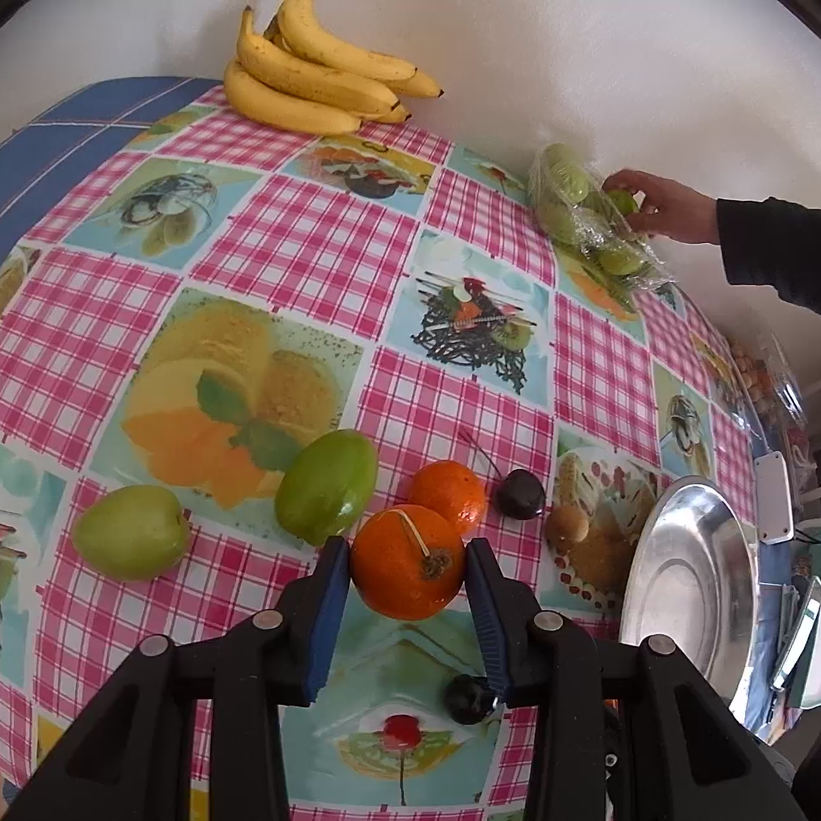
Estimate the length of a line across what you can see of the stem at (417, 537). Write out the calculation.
Real size ≈ 1.8 cm
Edges: (398, 509), (430, 557)
Size in pixels = √((430 - 398)² + (557 - 509)²) = 58 px
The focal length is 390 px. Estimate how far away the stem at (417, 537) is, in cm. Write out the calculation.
Depth = focal length × real size / size in pixels = 390 × 1.8 / 58 = 12.1 cm
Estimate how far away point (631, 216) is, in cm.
29.5
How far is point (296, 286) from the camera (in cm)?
21.0
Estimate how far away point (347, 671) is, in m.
0.154
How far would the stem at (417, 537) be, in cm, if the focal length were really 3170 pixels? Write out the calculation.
Depth = focal length × real size / size in pixels = 3170 × 1.8 / 58 = 98.4 cm
